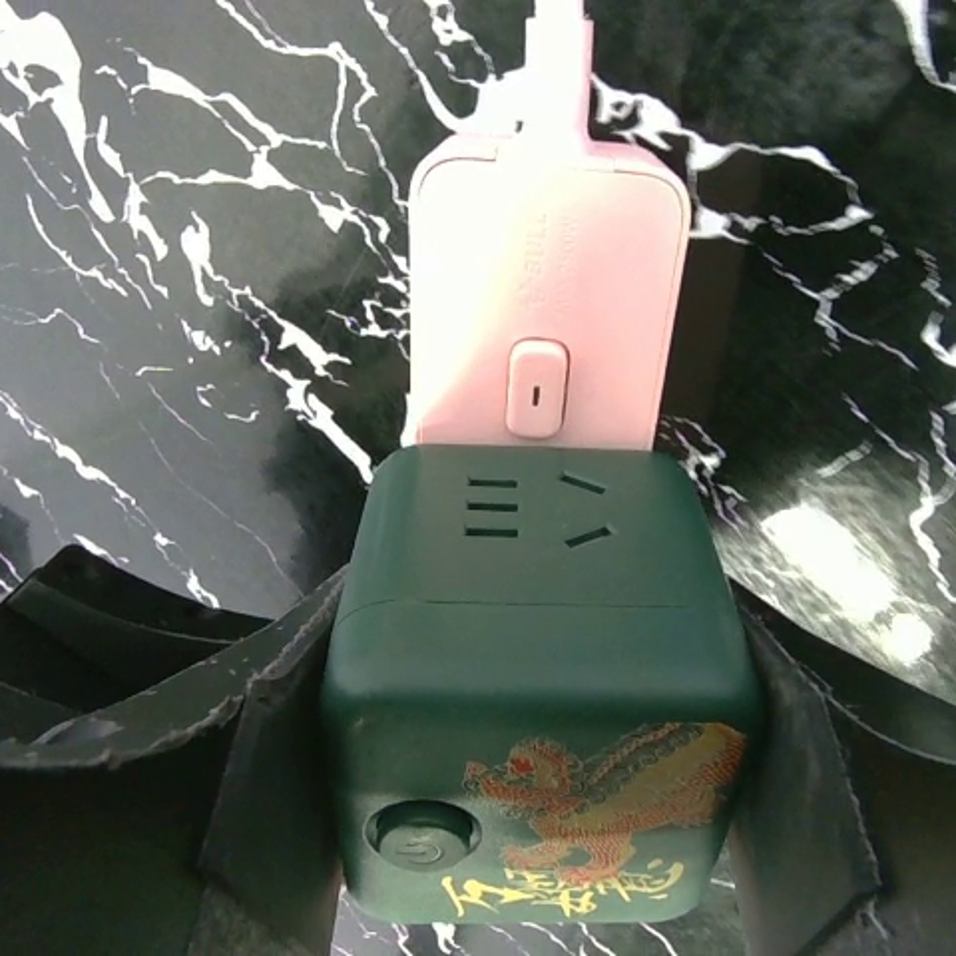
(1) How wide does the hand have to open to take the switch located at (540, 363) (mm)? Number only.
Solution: 10
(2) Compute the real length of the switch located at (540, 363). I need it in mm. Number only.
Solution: 17
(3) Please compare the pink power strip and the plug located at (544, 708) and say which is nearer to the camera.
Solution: plug
